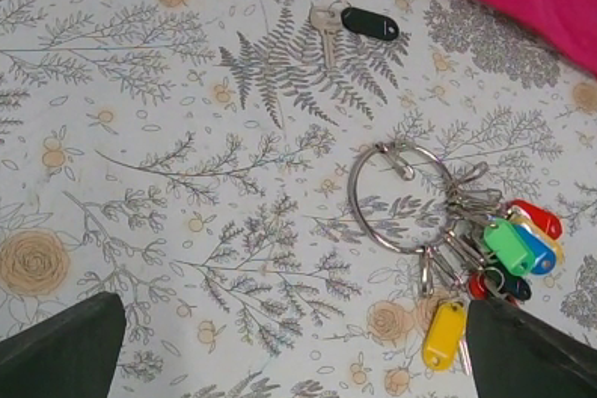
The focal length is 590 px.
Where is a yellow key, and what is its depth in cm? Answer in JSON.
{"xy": [445, 333], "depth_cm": 39.3}
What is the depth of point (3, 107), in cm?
35.1
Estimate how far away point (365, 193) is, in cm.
41.0
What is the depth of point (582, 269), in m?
0.450
